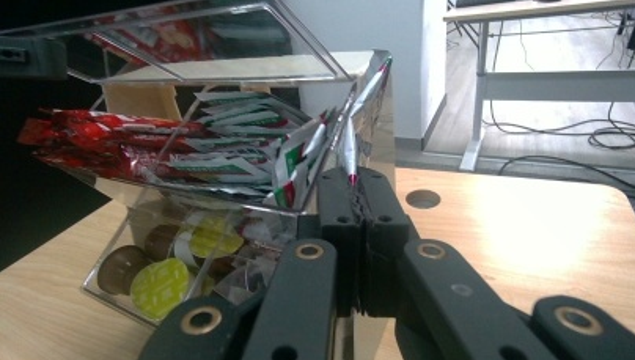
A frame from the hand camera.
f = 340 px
In camera coordinates, pixel x=566, y=96 has a depth of 1654 mm.
The distance between the lens and the wooden table near x=497, y=224 is 436 mm.
Of the pair pixel x=304, y=266 and pixel x=528, y=27, the one farther out is pixel x=528, y=27.
The distance from the camera to pixel x=555, y=134 comes out to 1932 mm.
Measured from the camera, pixel x=370, y=202 is 89 mm away.
Pixel x=280, y=274 lies at roughly 63 mm from the camera.
The camera depth at pixel x=411, y=186 is 541 mm.
